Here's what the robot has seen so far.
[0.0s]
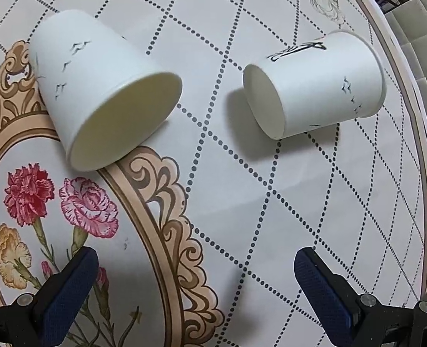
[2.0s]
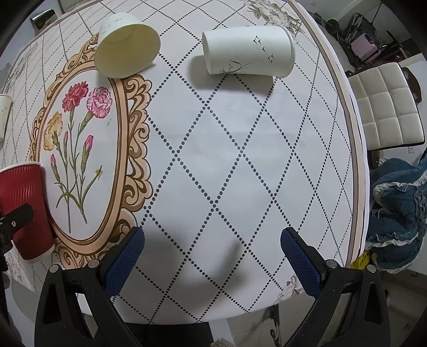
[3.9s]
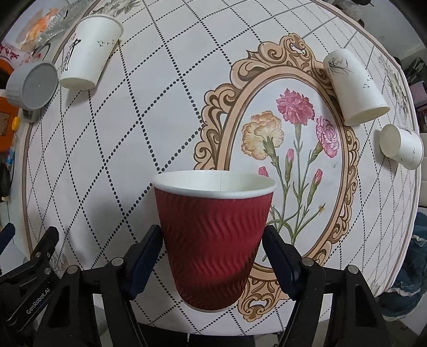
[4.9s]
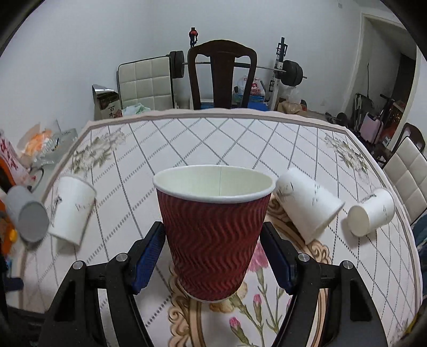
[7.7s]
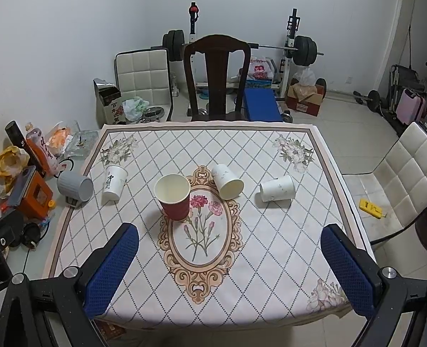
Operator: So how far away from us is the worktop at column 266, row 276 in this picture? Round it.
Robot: About 18in.
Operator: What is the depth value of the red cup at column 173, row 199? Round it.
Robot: About 20in.
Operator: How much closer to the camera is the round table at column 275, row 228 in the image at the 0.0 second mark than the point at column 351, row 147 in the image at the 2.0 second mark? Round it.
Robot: 1in.
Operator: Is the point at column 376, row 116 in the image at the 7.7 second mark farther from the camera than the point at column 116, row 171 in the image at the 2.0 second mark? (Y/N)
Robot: Y.
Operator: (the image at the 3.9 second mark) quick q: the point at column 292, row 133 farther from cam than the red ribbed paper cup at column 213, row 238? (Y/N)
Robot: Y.
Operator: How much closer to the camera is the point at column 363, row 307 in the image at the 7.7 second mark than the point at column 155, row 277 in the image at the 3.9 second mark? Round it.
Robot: 4in.
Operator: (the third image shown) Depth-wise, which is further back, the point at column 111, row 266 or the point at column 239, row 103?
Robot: The point at column 239, row 103.
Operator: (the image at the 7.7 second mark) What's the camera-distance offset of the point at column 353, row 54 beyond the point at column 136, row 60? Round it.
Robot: About 28in.
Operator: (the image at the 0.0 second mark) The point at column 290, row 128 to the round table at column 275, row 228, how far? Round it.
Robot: About 3in.
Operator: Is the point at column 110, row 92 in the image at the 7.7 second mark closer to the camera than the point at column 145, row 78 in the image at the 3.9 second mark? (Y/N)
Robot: N.
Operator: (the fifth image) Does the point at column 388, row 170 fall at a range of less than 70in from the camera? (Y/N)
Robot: Y.
